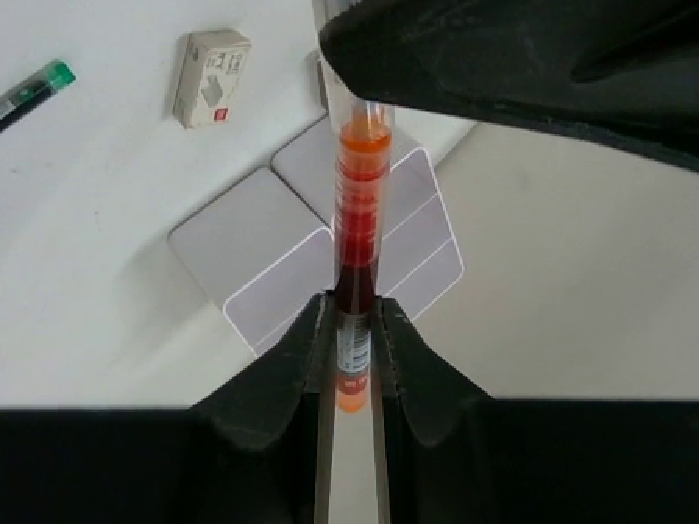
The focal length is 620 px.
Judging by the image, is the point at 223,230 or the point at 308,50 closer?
the point at 308,50

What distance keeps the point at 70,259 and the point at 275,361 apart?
32.1cm

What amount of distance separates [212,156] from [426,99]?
33.2 centimetres

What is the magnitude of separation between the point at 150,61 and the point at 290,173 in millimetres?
155

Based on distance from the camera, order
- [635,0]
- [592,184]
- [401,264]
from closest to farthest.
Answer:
[635,0]
[401,264]
[592,184]

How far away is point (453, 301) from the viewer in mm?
693

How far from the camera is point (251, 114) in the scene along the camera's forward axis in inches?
15.68

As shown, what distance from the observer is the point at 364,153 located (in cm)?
10.9

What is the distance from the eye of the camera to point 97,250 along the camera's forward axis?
0.390m

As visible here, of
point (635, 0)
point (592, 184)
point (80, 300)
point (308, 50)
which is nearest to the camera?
point (635, 0)

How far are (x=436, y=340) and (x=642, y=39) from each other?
63.0 centimetres

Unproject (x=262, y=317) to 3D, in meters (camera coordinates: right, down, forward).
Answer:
(-0.063, 0.040, 0.450)

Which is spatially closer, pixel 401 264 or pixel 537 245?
pixel 401 264

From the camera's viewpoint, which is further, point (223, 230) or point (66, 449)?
point (223, 230)

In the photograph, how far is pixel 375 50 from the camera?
8.3cm

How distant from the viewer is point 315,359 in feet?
0.345

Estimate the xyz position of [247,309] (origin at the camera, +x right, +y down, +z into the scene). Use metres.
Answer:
(-0.074, 0.034, 0.448)

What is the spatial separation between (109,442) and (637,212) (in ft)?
2.234

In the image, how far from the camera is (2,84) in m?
0.258

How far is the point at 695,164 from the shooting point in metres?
0.092

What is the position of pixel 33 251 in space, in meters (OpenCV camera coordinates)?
(-0.180, -0.006, 0.349)

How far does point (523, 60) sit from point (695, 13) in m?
0.021

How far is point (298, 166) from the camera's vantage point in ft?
1.460
